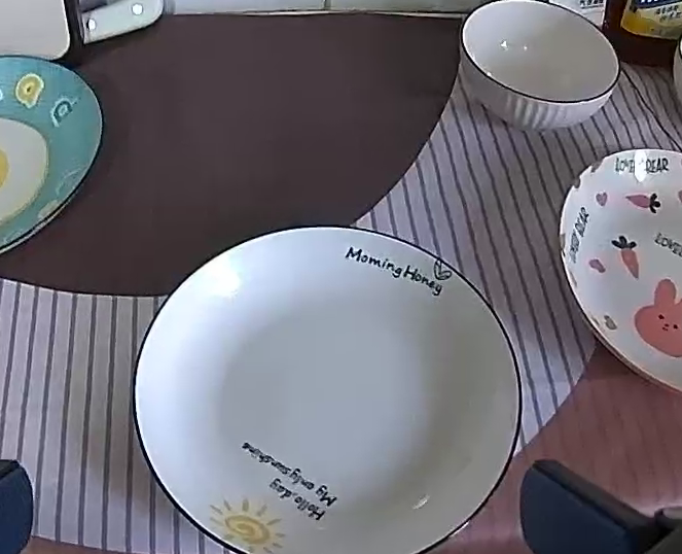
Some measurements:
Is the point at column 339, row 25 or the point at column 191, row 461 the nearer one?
the point at column 191, row 461
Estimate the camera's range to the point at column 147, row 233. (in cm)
46.8cm
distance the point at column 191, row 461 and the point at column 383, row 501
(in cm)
9.8cm
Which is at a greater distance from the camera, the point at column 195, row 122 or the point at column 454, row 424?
the point at column 195, row 122
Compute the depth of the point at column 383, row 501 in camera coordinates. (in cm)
37.8cm
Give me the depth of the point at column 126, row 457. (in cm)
38.4cm
